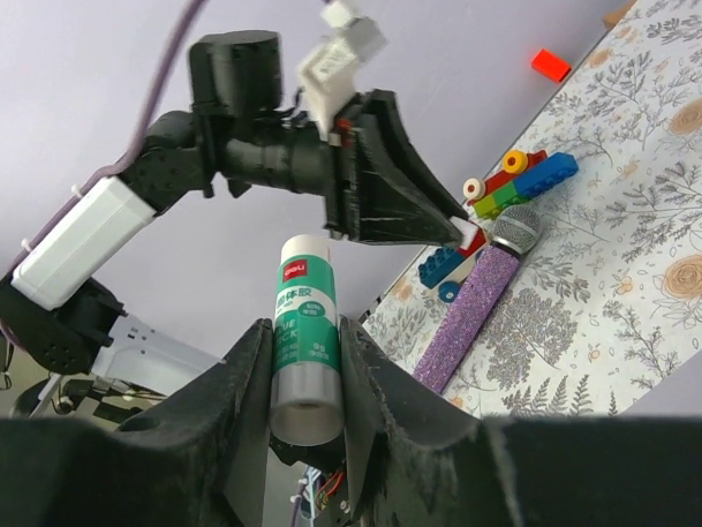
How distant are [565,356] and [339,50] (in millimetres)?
330

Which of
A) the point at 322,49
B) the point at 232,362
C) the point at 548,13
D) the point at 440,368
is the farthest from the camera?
the point at 548,13

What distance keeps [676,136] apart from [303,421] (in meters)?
0.522

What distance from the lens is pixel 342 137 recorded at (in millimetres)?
350

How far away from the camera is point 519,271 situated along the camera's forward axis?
0.581 metres

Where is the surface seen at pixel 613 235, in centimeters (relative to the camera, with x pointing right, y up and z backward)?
(25.0, 2.6, -49.6)

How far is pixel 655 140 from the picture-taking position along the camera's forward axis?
520 mm

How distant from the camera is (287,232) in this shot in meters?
0.847

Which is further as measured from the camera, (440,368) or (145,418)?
(440,368)

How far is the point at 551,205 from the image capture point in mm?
596

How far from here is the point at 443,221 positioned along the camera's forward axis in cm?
38.3

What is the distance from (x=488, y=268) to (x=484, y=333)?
0.241ft

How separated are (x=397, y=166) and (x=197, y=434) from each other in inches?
13.63

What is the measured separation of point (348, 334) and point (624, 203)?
471 millimetres

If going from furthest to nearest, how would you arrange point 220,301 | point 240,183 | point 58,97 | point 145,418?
point 220,301
point 58,97
point 240,183
point 145,418

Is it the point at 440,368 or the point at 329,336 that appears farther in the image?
the point at 440,368

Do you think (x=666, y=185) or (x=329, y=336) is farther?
(x=666, y=185)

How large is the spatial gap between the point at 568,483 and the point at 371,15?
0.787 meters

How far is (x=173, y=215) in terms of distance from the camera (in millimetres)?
804

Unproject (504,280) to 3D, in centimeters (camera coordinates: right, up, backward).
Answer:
(16.8, -1.9, -56.7)

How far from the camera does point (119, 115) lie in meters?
0.725

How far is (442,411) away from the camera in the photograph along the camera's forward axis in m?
0.080

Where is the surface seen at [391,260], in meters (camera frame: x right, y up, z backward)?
(0.069, 0.006, -0.893)
